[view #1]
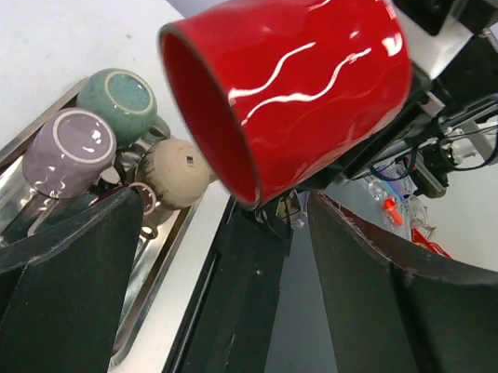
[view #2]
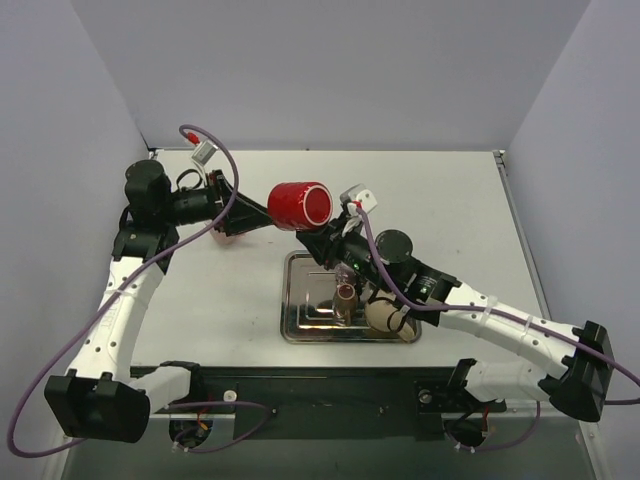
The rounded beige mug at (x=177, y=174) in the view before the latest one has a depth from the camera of 49 cm.
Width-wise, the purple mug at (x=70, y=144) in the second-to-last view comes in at 12 cm.
